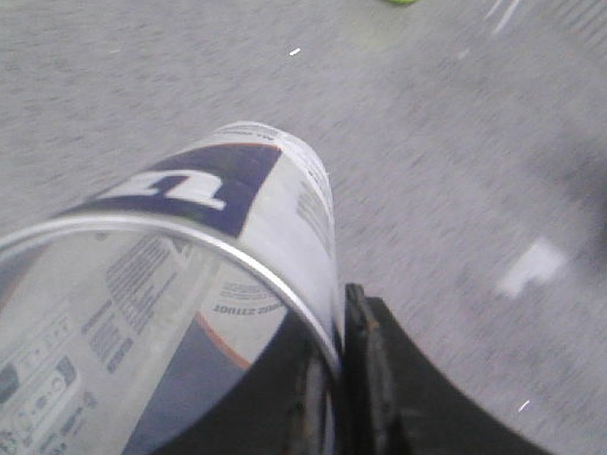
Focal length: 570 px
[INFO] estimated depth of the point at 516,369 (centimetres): 36.5
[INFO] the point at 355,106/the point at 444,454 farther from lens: point at 355,106
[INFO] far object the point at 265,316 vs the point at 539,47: point at 539,47
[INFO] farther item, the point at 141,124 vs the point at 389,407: point at 141,124
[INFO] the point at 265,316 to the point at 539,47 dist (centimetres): 50.5
